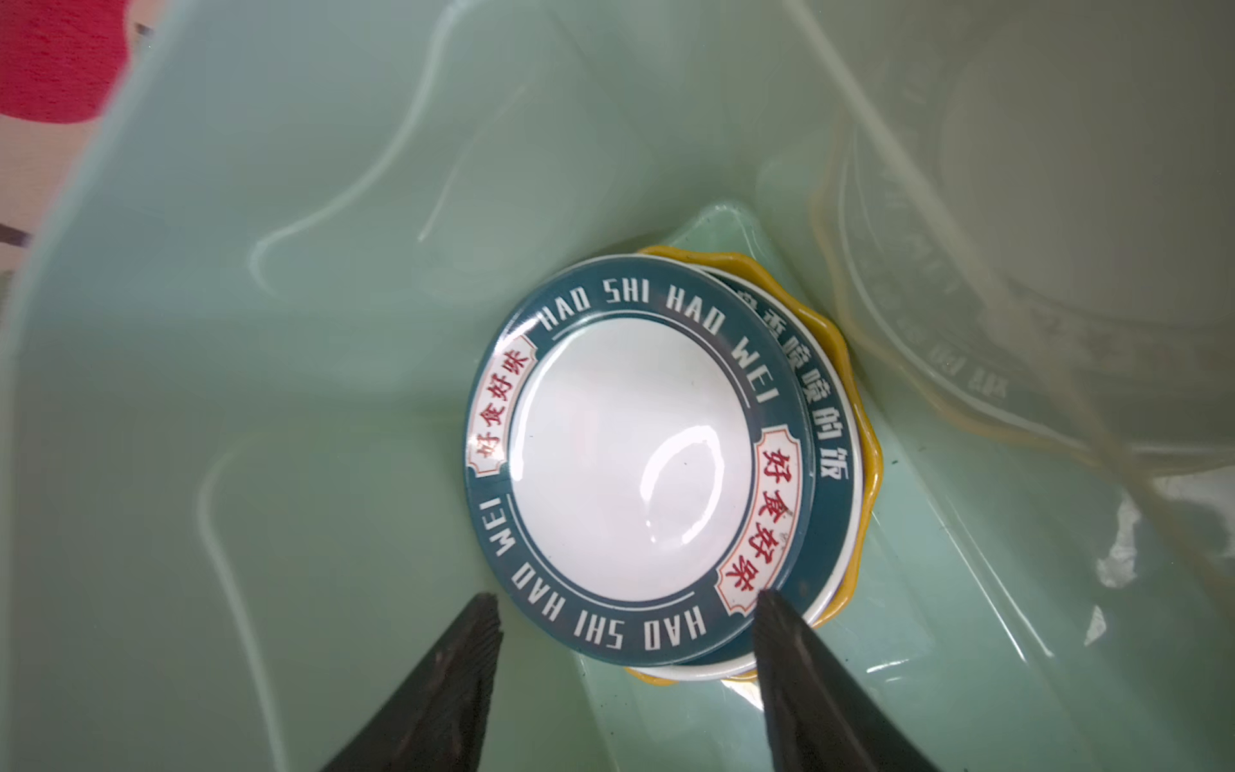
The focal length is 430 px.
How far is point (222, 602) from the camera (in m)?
0.146
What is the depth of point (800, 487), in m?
0.183
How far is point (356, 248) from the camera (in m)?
0.172
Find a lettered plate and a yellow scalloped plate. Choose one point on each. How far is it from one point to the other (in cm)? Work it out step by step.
Lettered plate: pixel (640, 441), depth ≈ 22.1 cm
Yellow scalloped plate: pixel (735, 264), depth ≈ 21.1 cm
Offset in the image plane ≈ 9.4 cm
Depth offset = 22.1 - 21.1 = 1.0 cm
Distance = √(offset in the image plane² + depth offset²) = √(9.4² + 1.0²) = 9.5 cm
